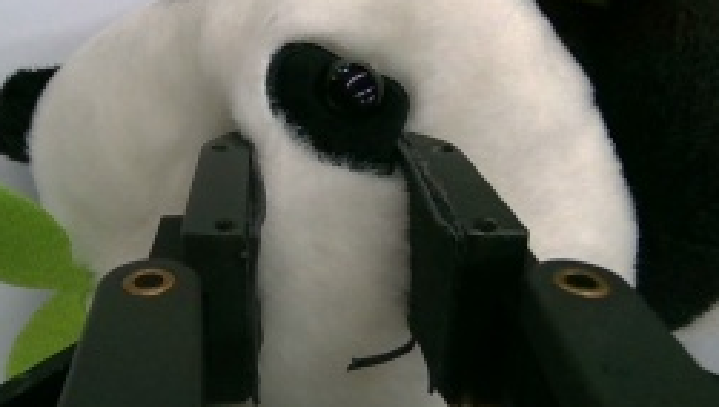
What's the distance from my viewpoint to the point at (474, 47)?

It's 10.7 cm away.

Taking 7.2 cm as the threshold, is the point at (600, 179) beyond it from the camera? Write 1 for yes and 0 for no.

1

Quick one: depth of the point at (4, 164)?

Maybe 16.4 cm.

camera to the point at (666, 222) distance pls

It's roughly 14.5 cm from the lens.

